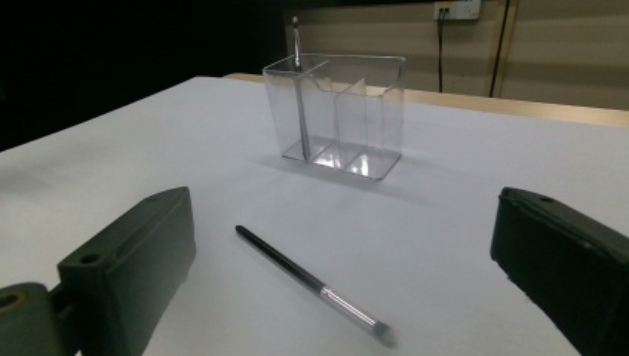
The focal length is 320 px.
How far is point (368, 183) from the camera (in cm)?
30.7
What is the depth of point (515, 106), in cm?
45.2
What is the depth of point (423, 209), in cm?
26.6
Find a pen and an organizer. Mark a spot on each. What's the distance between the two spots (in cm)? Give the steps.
Pen: pixel (368, 322), depth ≈ 18.9 cm
Organizer: pixel (334, 97), depth ≈ 28.3 cm
Gap across the image ≈ 15.7 cm
Depth gap = 28.3 - 18.9 = 9.4 cm
Straight-line distance = √(gap across the image² + depth gap²) = √(15.7² + 9.4²) = 18.3 cm
